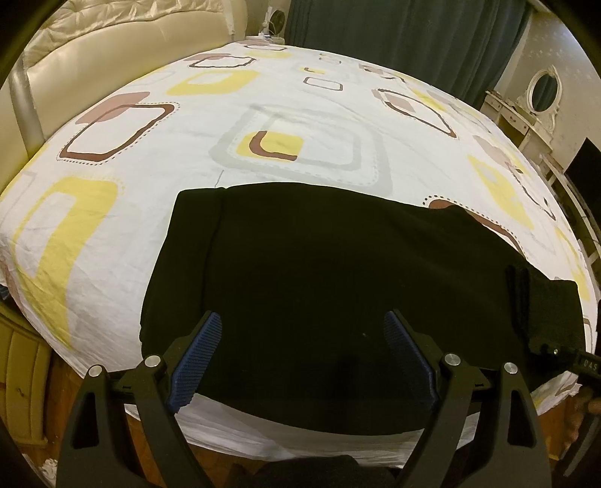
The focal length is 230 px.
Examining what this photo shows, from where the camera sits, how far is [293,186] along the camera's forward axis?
0.671ft

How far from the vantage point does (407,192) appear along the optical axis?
0.894 feet

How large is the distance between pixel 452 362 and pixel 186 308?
15.2 cm

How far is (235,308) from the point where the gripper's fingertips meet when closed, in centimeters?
4.5

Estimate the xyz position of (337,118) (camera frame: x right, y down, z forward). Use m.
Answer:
(0.066, -0.244, 0.370)

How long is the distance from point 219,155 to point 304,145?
11.8cm

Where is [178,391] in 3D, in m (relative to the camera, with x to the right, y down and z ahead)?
(-0.043, 0.049, 0.059)

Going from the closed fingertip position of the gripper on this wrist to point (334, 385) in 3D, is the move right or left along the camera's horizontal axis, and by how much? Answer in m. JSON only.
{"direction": "right", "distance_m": 0.021}

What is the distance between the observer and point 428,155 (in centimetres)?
35.3

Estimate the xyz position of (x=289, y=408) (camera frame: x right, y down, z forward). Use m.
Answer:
(-0.008, 0.097, 0.116)

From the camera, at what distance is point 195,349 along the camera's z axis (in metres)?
0.08

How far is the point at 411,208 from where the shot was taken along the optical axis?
0.740ft

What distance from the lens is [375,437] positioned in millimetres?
116

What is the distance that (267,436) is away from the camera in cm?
11.2

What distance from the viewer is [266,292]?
14.9cm

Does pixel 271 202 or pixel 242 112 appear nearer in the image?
pixel 271 202

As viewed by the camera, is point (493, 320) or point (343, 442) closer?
point (343, 442)

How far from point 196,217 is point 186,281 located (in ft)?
0.19

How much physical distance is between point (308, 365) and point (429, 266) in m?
0.13

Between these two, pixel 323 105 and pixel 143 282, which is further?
pixel 323 105

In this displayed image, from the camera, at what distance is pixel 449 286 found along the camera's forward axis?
0.17 m

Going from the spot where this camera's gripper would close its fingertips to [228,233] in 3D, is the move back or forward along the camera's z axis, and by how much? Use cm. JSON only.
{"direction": "forward", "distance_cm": 3.9}

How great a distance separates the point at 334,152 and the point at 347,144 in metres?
0.04

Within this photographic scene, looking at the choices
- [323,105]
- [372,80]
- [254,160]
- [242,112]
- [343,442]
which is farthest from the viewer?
[372,80]

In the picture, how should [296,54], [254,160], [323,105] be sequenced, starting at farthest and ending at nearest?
[296,54] > [323,105] > [254,160]

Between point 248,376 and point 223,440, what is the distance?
5.4cm

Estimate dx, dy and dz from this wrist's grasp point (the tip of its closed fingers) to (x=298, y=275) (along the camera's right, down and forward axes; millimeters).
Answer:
(-2, -17, 26)
